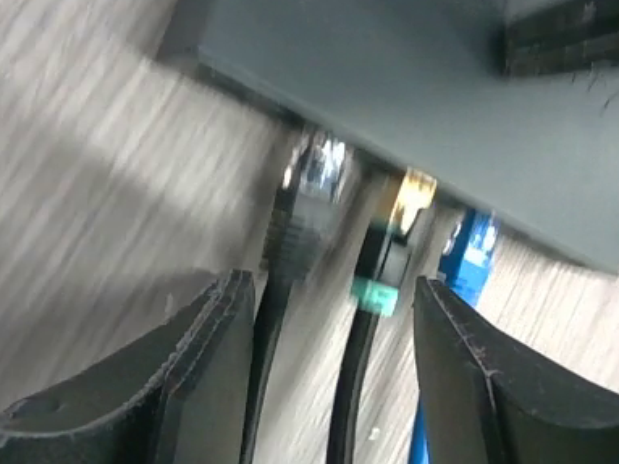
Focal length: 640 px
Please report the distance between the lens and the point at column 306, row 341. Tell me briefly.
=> About 17.1 cm from the camera.
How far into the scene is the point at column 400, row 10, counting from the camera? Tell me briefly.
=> 14.2 cm, roughly.
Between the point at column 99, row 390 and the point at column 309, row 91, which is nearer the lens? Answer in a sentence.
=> The point at column 99, row 390 is closest.
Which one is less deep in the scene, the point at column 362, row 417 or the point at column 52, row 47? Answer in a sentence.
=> The point at column 52, row 47 sits closer.
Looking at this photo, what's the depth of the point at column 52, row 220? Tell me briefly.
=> Somewhere near 13.3 cm.
